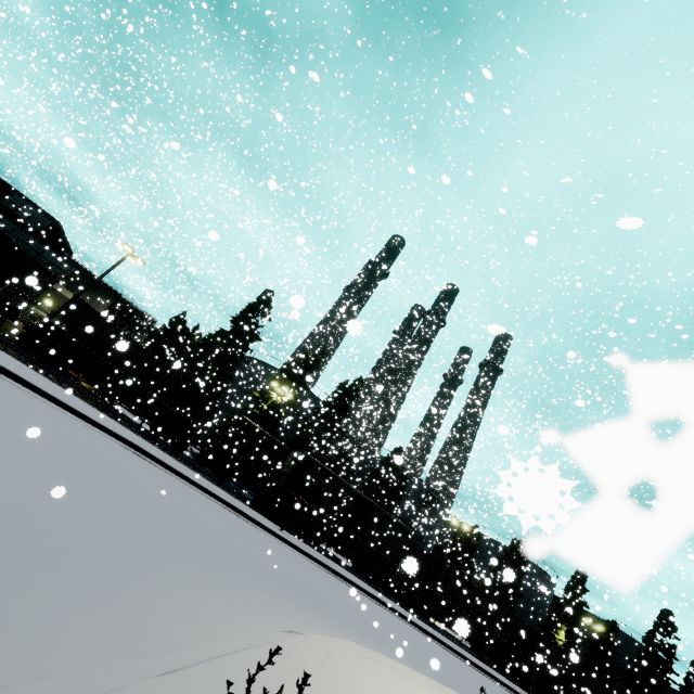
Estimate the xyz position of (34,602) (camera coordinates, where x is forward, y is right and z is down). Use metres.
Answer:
(2.30, -2.07, 1.69)

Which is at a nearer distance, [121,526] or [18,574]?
[18,574]

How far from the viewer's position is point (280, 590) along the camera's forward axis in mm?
7348

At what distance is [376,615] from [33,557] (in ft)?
48.6

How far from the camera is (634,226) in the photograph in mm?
2129

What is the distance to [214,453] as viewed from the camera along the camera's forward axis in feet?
87.1

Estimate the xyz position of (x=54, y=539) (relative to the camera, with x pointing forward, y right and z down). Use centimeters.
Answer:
(322, -271, 179)

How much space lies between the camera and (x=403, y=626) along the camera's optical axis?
16312 millimetres

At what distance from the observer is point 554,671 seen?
9.22 meters

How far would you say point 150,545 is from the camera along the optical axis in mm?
4699

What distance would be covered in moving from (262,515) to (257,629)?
2097 centimetres

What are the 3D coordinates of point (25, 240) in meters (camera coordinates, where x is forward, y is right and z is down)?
(28.67, -26.57, -8.83)

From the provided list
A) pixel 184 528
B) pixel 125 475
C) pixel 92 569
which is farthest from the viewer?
pixel 125 475

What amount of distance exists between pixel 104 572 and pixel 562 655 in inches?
1663

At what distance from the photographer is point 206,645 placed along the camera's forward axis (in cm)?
298

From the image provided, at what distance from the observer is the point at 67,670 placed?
196 centimetres

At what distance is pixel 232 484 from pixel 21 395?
26377mm

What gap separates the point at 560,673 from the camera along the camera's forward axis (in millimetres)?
29703

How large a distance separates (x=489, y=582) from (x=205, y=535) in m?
6.42

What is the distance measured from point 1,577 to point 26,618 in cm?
41

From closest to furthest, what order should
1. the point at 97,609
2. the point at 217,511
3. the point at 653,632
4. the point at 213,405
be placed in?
the point at 97,609 → the point at 217,511 → the point at 213,405 → the point at 653,632

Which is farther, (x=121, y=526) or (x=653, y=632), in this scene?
(x=653, y=632)

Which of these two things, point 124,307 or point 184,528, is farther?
point 124,307
